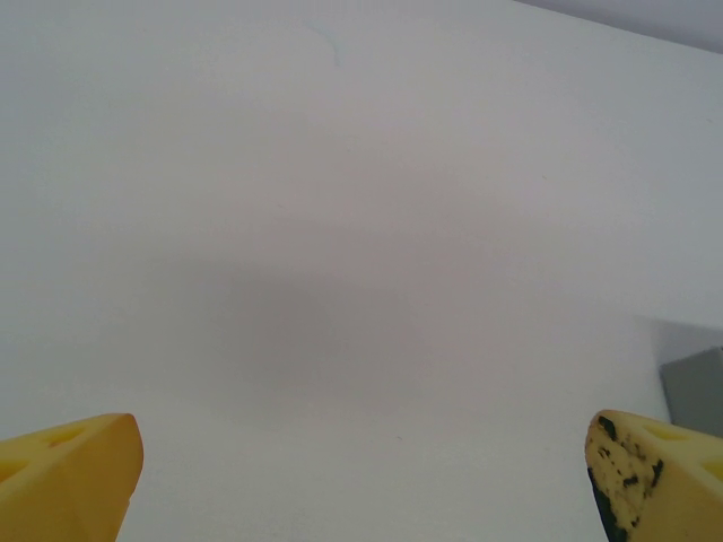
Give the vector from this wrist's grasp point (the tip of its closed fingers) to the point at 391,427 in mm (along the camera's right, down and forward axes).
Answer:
(15, 46, 134)

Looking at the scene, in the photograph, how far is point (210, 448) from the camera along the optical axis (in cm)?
21.0

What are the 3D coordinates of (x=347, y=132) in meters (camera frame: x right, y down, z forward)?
(-0.007, -0.099, 0.316)

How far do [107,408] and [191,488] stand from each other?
5.6 cm

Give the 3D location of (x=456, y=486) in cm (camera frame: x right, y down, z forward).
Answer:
(4.9, 10.7, 21.9)

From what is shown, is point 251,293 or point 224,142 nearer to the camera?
point 251,293

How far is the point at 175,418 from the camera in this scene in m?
0.214

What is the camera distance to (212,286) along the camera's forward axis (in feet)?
0.814

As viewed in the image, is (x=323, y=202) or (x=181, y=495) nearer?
(x=181, y=495)

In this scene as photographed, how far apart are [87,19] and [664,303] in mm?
460

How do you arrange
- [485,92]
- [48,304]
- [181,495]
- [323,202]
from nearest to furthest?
1. [181,495]
2. [48,304]
3. [323,202]
4. [485,92]

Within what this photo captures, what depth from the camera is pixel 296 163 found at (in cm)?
29.7

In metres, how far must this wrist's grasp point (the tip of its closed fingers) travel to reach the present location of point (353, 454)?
0.138

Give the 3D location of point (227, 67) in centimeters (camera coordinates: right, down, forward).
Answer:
(-9.7, -15.2, 32.9)

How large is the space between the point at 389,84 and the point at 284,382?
243 millimetres

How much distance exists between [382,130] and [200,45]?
15.6 cm

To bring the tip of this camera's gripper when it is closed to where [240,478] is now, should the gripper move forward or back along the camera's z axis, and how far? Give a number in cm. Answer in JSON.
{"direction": "forward", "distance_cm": 11.3}

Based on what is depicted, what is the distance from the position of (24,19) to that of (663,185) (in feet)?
1.624

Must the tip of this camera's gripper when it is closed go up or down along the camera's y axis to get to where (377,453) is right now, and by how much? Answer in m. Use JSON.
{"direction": "down", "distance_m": 0.057}

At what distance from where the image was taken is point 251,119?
30.9 cm

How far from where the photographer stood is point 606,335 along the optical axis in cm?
27.0

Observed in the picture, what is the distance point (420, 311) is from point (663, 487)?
0.191 m

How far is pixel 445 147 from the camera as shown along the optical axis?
1.061ft

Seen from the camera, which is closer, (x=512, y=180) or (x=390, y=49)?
(x=512, y=180)

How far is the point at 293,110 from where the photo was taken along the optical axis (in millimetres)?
319

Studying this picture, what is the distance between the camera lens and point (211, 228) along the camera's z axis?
0.265 meters

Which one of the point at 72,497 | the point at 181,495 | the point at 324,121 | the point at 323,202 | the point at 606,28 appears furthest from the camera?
the point at 606,28
